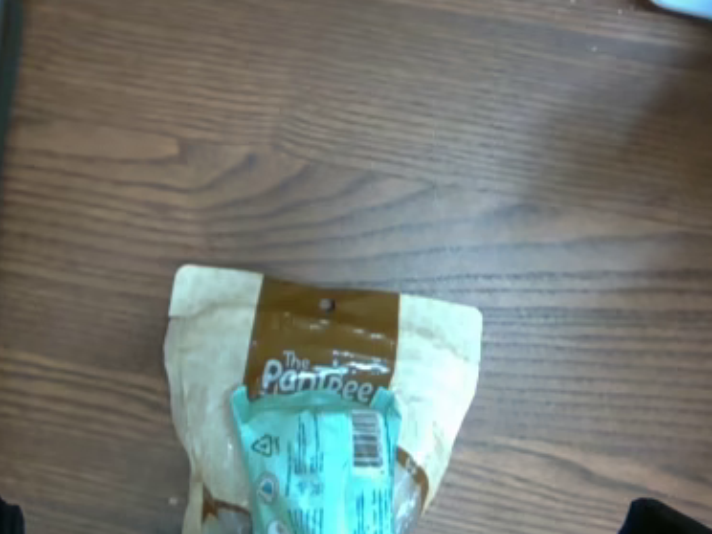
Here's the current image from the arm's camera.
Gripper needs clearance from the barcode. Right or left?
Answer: left
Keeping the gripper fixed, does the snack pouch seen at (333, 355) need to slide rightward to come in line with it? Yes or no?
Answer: no
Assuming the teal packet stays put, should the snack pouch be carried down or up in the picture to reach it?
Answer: down
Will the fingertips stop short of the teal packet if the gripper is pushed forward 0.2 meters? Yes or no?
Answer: no
